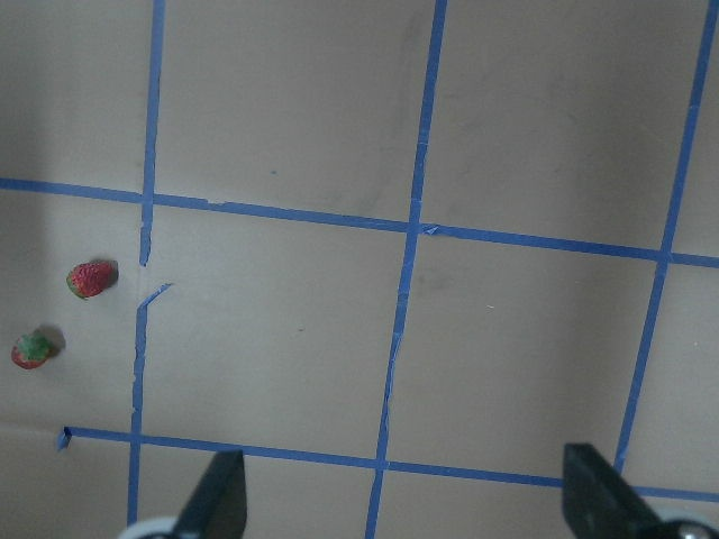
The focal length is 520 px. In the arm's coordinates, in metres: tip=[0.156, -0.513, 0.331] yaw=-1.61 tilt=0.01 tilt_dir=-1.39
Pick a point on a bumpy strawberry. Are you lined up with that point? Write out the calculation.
Bumpy strawberry: at (91, 277)
Where the gripper would land: (375, 296)
Offset right in the picture ≈ -0.253 m
Offset up in the picture ≈ 0.027 m
Picture right, in the arm's axes = (cos(yaw), sin(yaw)) = (cos(-1.61), sin(-1.61)) = (-0.039, -0.999)
Picture up, in the arm's axes = (-sin(yaw), cos(yaw)) = (0.999, -0.039)
Move = offset right × picture right + offset up × picture up = -0.253 × (-0.039, -0.999) + 0.027 × (0.999, -0.039) = (0.037, 0.252) m
New position = tip + move = (0.156, -0.513) + (0.037, 0.252) = (0.193, -0.261) m
Length of the move = √(0.037² + 0.252²) = 0.255 m
Lined up (within 0.02 m)? 0.255 ≥ 0.02, so no
